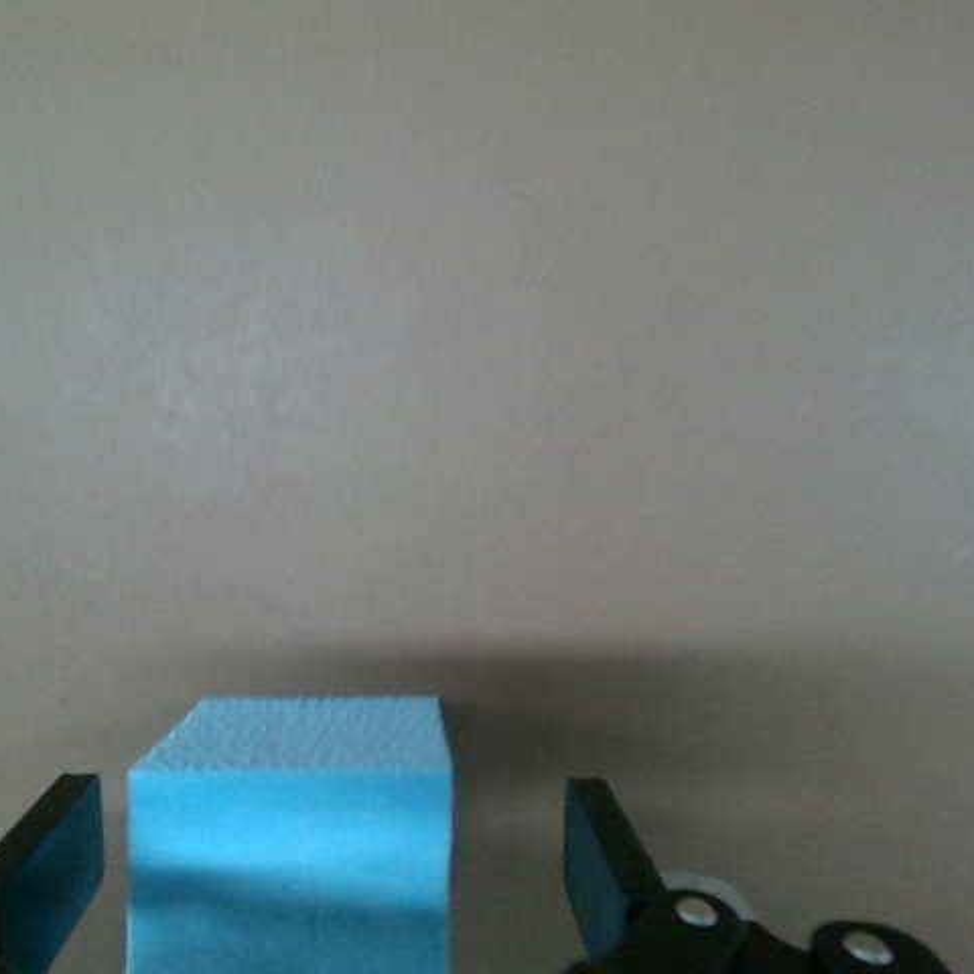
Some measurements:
how far sideways is the blue block at column 293, row 830 from the tool tip
No need to be exact. Use a full sentence. The side offset from the fingertips to the blue block at column 293, row 830 works out to 5 millimeters left.
what is distance of the blue block at column 293, row 830 to the camera
No need to be exact. Use a full sentence. Measured from the camera, the blue block at column 293, row 830 is 128 millimeters away.
